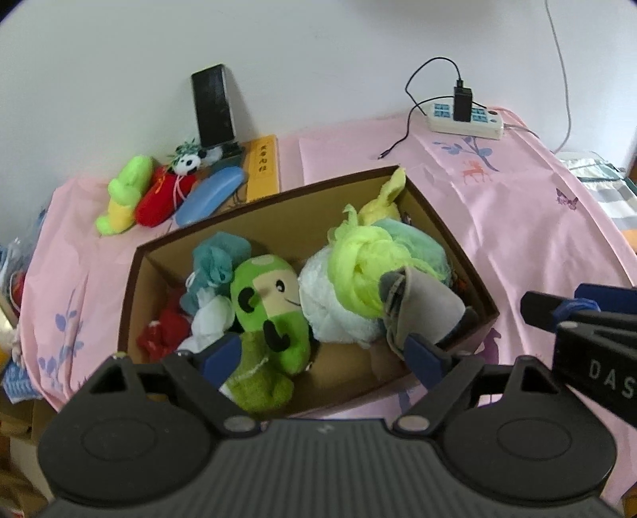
Locate a green plush toy with one point. Write 'unknown' for anything that's not in the picture.
<275, 302>
Please tell me the depth of the point at <169, 313> as seen from the camera. Use a full sentence.
From the viewpoint of this photo, the point at <169, 313> is 285mm away.
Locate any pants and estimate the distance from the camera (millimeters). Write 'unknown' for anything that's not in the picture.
unknown
